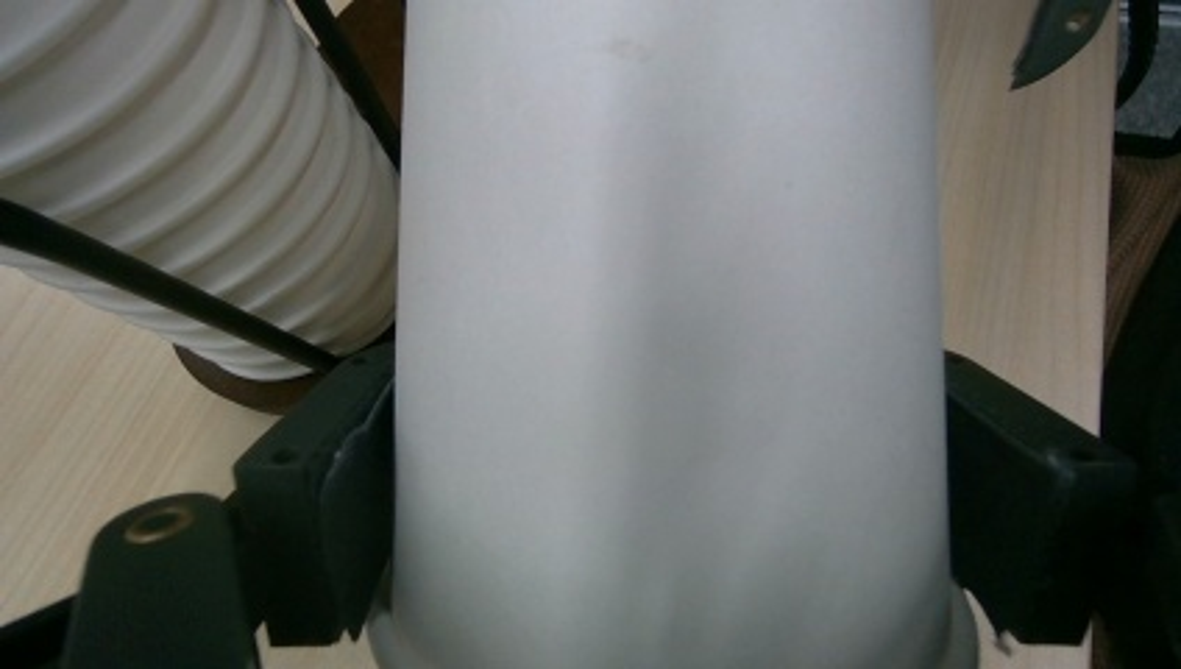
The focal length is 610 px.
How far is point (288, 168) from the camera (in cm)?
13.8
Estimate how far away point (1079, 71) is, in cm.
21.5
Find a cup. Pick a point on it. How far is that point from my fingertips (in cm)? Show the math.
Where the fingertips would meet: at (642, 374), depth ≈ 11.4 cm
Cup: at (669, 321), depth ≈ 5.6 cm
Forward = object depth − fingertip depth = 5.6 − 11.4 = -5.8 cm
Right of the fingertips ≈ -0.2 cm
Down from the fingertips ≈ -0.9 cm
Straight-line distance = √(forward² + right² + down²) = √((-5.8)² + (-0.2)² + (-0.9)²) = 5.9 cm
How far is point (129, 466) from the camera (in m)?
0.20
